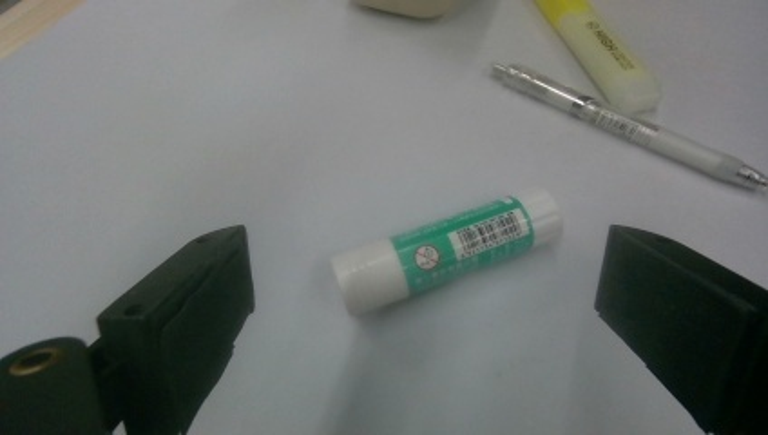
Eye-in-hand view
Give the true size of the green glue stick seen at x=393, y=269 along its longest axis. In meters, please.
0.093 m.
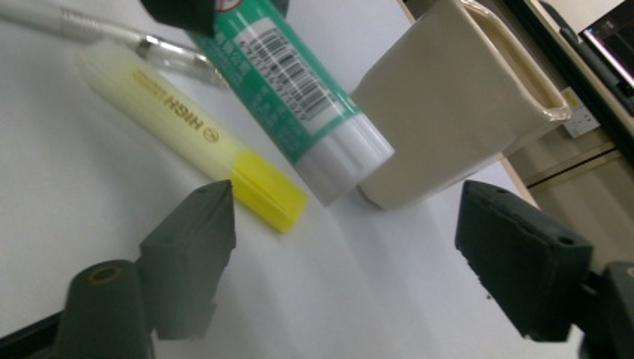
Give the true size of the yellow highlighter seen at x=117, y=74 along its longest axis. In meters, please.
0.118 m.
